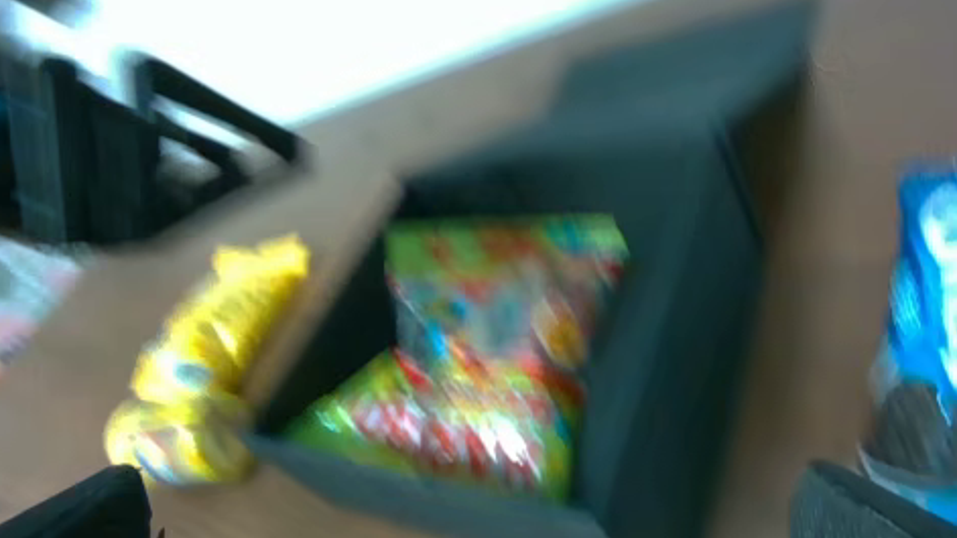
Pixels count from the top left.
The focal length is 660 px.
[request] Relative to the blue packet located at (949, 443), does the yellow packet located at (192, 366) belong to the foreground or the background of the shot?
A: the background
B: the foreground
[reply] A
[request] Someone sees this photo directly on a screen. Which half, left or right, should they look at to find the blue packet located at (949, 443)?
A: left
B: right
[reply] B
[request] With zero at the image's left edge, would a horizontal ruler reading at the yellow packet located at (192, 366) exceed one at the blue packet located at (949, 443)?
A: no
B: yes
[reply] A
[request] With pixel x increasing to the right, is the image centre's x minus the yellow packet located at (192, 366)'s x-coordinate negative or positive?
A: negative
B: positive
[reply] B
